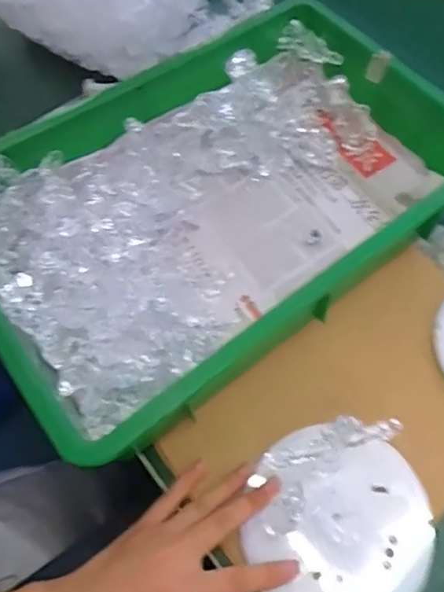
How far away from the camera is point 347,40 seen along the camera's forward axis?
53.8 centimetres

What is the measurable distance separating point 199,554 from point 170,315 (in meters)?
0.164

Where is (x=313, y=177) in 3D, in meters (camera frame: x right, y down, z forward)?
(0.090, -0.118, 0.537)

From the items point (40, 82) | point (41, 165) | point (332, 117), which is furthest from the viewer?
point (40, 82)

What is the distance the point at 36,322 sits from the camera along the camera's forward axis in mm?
419

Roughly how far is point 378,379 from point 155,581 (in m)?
0.210

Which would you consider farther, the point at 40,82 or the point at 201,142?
the point at 40,82

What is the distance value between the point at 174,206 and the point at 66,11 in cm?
27.7

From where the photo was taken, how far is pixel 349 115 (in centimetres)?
55.6

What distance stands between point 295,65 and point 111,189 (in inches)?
9.39

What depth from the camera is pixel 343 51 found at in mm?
547

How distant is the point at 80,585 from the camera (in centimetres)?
37.8

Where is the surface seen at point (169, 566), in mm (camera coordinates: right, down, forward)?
(-32, 169, 374)

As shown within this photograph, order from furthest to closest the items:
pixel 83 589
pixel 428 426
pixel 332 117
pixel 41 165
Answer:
1. pixel 332 117
2. pixel 41 165
3. pixel 428 426
4. pixel 83 589

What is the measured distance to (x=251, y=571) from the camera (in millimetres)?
382

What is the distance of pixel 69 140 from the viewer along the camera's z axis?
0.505m

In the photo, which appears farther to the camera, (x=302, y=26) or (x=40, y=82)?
(x=40, y=82)

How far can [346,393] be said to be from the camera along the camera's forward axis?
440 millimetres

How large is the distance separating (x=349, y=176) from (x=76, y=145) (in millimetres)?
265

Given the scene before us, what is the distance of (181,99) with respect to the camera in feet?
1.743

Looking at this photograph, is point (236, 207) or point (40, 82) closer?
point (236, 207)

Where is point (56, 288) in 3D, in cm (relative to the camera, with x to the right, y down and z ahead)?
(-12.5, -0.7, 43.8)

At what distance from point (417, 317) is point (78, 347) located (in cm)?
27.4
